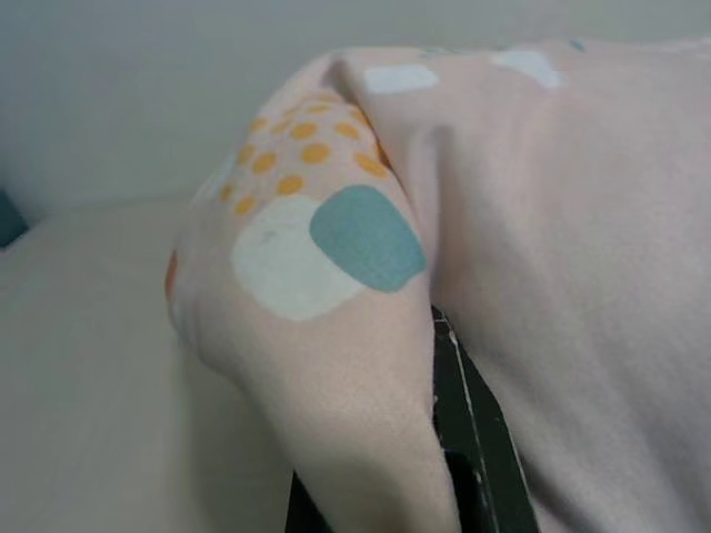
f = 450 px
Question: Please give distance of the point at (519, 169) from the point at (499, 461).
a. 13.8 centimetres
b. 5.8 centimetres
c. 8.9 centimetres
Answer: b.

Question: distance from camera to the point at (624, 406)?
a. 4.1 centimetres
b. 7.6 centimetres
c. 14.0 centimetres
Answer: b.

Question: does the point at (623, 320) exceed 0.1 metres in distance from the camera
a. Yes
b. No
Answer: b.

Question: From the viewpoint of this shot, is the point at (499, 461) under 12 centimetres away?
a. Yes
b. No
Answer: a.

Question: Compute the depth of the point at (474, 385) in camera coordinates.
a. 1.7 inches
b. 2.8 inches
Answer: b.

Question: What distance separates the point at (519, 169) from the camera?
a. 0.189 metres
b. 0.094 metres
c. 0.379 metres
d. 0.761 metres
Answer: b.

